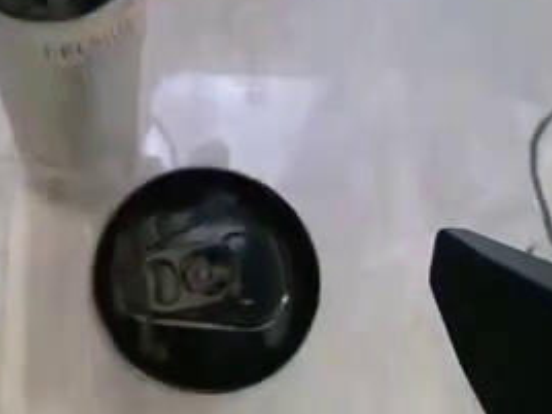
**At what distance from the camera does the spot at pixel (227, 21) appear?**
36.9 cm

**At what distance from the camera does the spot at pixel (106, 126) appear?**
25.2 cm

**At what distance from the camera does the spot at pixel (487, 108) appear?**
38.7 cm

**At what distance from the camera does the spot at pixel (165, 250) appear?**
16.4 cm

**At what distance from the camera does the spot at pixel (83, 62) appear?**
20.3 cm

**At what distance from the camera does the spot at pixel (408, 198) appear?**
35.9 cm

